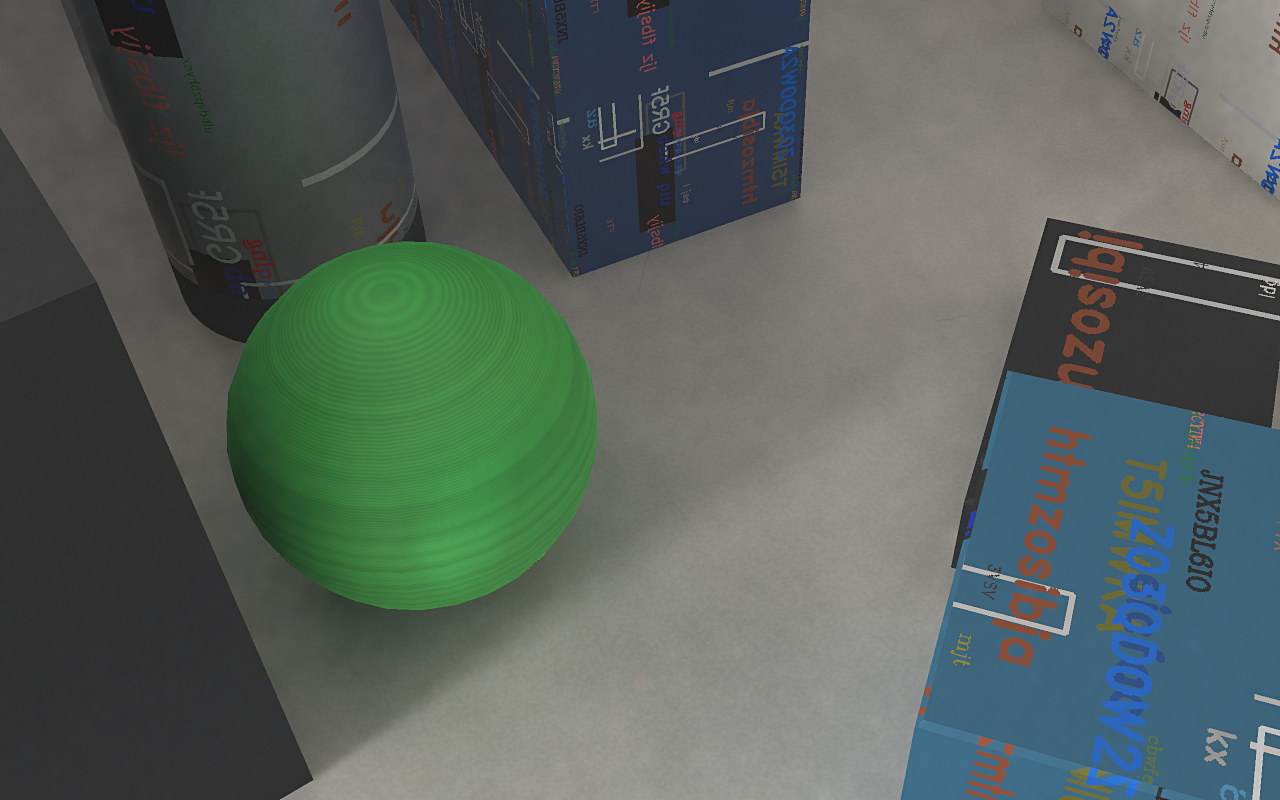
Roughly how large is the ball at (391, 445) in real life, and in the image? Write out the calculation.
Actual span ~ 6.3 cm
Edge pixels: (281, 556), (541, 296)
Apparent span = sqrt((541 - 281)**2 + (556 - 296)**2) = 368 px
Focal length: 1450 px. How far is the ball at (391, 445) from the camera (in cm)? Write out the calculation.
Depth = focal length * actual span / apparent span = 1450 * 6.3 / 368 = 24.8 cm
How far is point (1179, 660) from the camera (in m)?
0.181
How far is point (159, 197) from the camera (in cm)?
30.5
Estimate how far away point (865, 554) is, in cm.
28.3
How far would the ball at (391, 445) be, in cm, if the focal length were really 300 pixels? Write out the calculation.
Depth = focal length * actual span / apparent span = 300 * 6.3 / 368 = 5.1 cm
